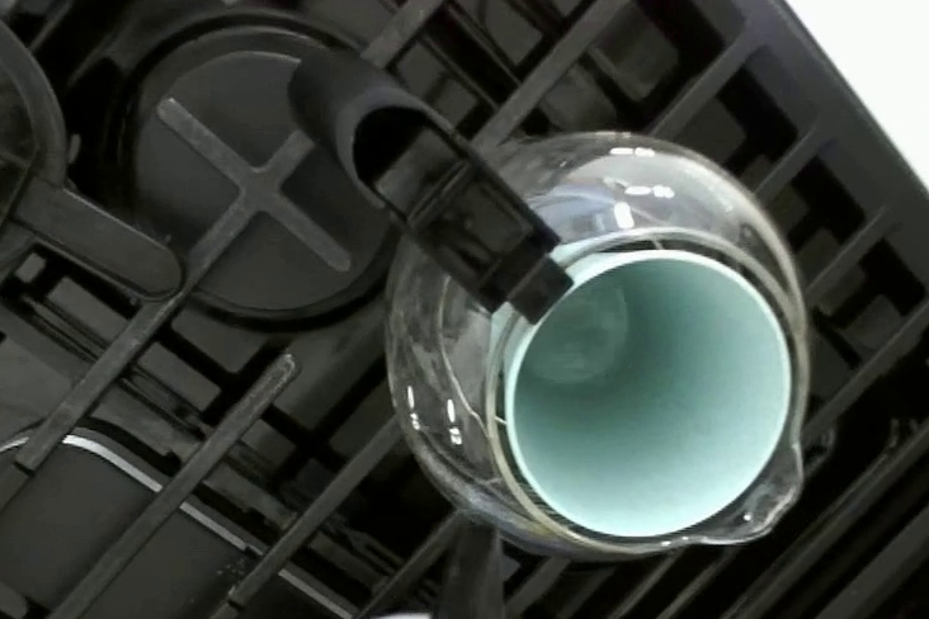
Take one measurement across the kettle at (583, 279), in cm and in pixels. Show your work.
Actual size ≈ 13.9 cm
Opposite edges: (386, 344), (769, 218)
Size in the image = sqrt((769 - 386)^2 + (344 - 218)^2) = 403 px
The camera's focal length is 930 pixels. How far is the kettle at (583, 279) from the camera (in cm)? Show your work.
Depth = focal length * actual size / size in the image = 930 * 13.9 / 403 = 32.1 cm
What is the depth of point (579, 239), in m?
0.262
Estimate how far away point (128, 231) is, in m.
0.348
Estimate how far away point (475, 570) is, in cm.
14.0
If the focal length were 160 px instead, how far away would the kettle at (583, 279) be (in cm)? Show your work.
Depth = focal length * actual size / size in the image = 160 * 13.9 / 403 = 5.5 cm
